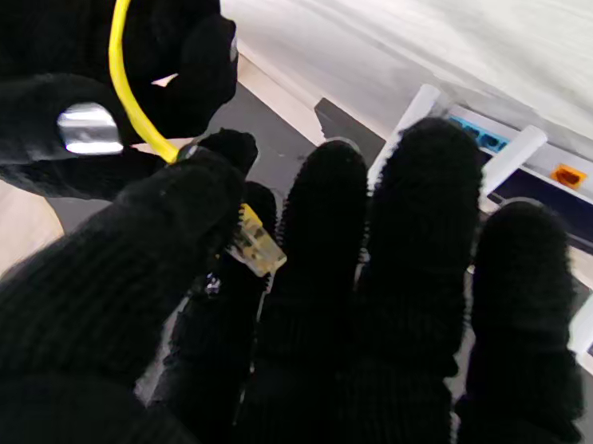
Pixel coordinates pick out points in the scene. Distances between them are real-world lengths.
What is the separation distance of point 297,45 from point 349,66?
0.261 feet

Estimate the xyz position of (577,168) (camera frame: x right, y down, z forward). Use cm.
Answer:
(16.3, -3.1, 27.1)

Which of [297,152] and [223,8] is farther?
[297,152]

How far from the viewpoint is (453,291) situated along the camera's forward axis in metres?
0.09

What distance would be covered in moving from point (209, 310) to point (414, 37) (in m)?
0.23

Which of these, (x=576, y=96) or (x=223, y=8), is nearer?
(x=576, y=96)

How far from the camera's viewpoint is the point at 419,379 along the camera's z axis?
0.290ft

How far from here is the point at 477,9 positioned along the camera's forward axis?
8.52 inches

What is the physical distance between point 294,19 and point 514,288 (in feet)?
1.20

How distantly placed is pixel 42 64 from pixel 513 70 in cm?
22.6

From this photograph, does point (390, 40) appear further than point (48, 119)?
Yes

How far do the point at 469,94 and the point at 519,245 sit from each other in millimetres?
232

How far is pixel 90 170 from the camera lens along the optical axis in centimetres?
16.0

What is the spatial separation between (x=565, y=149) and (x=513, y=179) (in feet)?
0.14

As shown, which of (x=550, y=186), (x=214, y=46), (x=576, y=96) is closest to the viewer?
(x=214, y=46)

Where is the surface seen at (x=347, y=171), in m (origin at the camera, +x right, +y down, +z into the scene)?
(0.011, -0.012, 0.103)

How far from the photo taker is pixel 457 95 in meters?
0.31

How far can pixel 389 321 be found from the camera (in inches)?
3.48

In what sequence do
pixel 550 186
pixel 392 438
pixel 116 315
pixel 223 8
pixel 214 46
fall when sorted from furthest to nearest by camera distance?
pixel 223 8
pixel 550 186
pixel 214 46
pixel 392 438
pixel 116 315

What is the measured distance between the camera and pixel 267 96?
0.67 metres

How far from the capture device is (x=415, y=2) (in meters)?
0.25

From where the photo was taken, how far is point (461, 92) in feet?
1.00

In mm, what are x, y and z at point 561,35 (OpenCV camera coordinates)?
(111, -79, 195)
